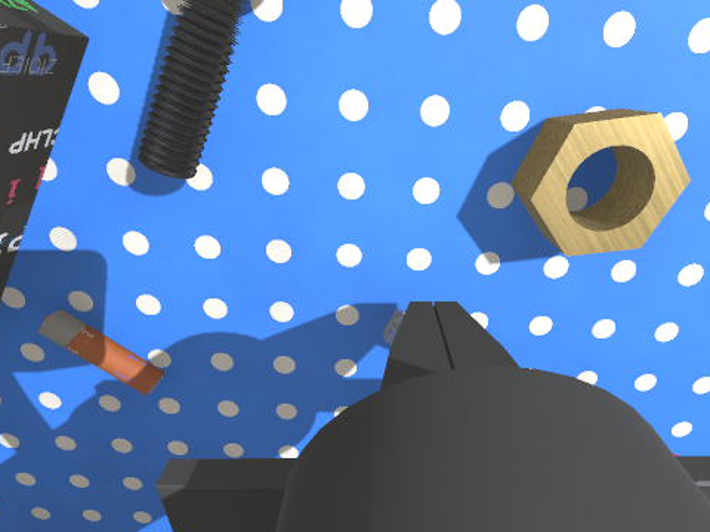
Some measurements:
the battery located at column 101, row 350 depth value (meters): 0.16
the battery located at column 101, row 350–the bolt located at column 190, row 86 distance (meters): 0.11
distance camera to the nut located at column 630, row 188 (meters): 0.12
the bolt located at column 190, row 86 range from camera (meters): 0.11
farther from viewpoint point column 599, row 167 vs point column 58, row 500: point column 58, row 500
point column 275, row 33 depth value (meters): 0.12
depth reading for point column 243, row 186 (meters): 0.14
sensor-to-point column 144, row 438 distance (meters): 0.19
